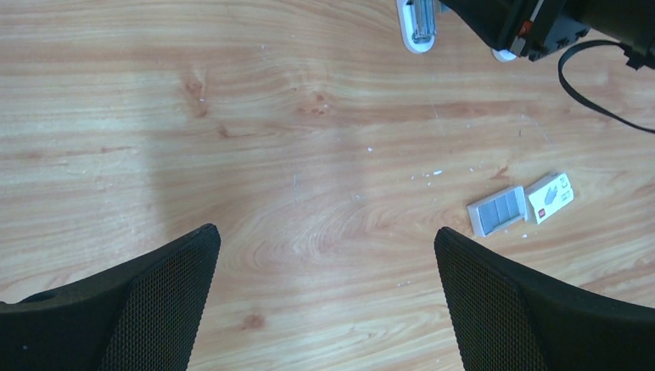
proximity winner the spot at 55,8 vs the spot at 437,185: the spot at 55,8
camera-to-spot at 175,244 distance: 11 cm
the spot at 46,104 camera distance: 22 cm
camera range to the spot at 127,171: 24 cm
